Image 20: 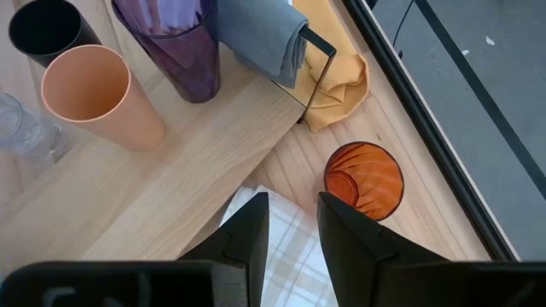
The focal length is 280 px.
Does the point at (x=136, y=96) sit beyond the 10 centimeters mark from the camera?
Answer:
Yes.
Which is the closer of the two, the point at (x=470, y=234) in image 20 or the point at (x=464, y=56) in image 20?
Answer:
The point at (x=470, y=234) in image 20.
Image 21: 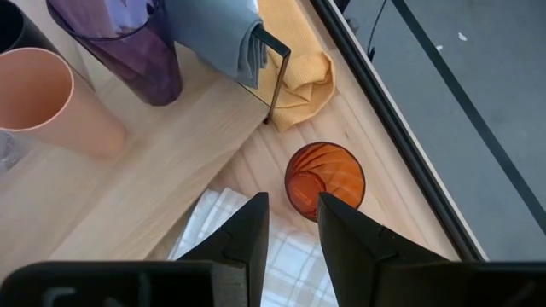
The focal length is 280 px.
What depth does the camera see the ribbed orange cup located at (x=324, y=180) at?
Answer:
40.3 centimeters.
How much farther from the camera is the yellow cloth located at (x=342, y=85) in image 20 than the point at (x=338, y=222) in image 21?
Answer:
35.6 centimeters.
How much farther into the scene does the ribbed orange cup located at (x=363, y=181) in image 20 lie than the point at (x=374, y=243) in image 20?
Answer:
32.6 centimeters.
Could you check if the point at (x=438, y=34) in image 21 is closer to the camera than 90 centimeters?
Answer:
No.
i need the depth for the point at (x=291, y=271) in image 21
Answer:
35.9 centimeters.
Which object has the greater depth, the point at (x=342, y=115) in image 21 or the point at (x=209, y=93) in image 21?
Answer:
The point at (x=342, y=115) in image 21.
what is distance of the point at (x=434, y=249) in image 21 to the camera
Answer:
40.8 centimeters.
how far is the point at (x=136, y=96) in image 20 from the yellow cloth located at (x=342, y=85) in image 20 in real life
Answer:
30.0 centimeters.
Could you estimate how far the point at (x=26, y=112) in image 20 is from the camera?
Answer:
33.9 centimeters.
